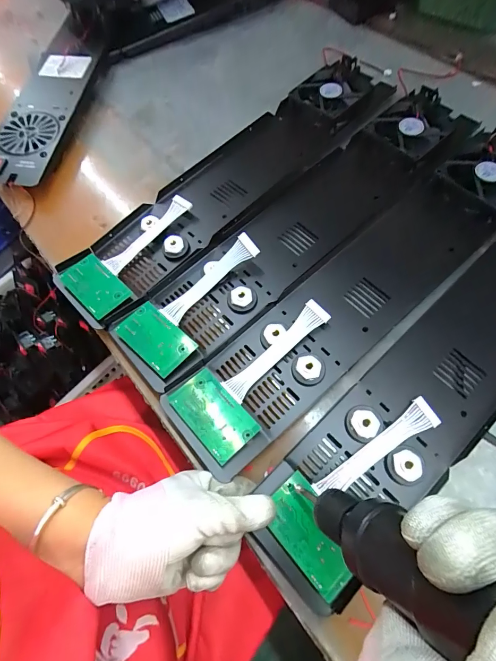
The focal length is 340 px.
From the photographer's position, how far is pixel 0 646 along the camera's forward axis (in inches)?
5.80

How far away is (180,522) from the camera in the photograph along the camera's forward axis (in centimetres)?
22.1

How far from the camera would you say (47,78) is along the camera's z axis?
21.50 inches

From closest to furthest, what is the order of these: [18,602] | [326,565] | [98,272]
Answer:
[18,602], [326,565], [98,272]

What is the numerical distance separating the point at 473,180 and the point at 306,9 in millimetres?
420

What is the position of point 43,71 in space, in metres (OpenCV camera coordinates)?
(-0.330, -0.417, 0.547)

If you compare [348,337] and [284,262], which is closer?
[348,337]

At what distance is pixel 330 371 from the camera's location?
0.312 meters

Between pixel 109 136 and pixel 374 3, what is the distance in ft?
1.507

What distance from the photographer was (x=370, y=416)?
28.0 cm

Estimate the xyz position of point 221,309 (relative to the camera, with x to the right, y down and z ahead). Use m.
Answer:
(-0.027, -0.022, 0.350)

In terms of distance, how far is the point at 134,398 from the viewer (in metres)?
0.500

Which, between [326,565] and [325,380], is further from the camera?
[325,380]

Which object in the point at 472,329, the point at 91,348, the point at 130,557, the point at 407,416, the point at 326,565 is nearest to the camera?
the point at 130,557

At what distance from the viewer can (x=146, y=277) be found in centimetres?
37.9

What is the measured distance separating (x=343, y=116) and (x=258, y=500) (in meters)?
0.441

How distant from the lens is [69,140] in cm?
49.4

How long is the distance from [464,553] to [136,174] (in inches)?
20.28

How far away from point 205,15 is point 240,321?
541mm

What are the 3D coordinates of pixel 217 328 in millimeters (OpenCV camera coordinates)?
(-31, -2, 348)

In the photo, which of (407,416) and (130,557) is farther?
(407,416)

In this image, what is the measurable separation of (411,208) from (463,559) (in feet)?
1.179

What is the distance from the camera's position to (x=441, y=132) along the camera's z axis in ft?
1.272
